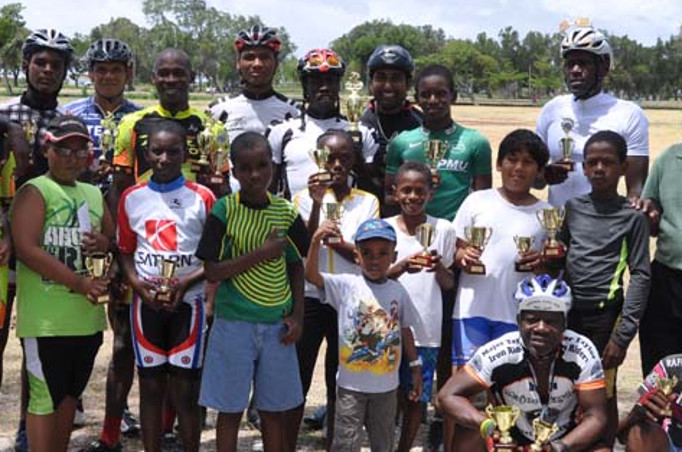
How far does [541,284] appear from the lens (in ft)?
15.6

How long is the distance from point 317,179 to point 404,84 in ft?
4.41

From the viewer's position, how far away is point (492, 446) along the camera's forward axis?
4474 mm

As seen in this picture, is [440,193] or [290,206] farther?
[440,193]

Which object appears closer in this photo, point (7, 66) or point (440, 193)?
point (440, 193)

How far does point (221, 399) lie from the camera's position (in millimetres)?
4890

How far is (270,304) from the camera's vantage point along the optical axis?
16.3 ft

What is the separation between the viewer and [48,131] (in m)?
5.07

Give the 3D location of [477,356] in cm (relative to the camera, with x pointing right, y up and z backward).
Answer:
(74, -71, -492)

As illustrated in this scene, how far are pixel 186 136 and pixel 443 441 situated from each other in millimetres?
2642

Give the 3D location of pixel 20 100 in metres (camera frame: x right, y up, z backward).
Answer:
(-2.16, 0.85, -6.04)

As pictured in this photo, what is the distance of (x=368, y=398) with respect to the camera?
5.04m

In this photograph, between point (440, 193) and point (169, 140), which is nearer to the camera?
point (169, 140)

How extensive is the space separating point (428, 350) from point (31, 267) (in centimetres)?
239

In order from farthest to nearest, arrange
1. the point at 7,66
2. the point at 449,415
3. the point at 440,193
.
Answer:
1. the point at 7,66
2. the point at 440,193
3. the point at 449,415

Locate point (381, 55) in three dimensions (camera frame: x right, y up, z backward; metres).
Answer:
(0.27, 1.14, -6.08)

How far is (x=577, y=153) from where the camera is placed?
6.00m

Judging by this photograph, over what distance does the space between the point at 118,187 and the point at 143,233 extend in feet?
2.22

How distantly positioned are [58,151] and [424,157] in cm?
232

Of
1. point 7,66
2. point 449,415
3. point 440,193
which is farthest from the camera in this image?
point 7,66

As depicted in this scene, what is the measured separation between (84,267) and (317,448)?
2314mm

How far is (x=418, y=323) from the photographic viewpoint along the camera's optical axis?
538cm

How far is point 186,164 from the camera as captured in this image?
561 cm
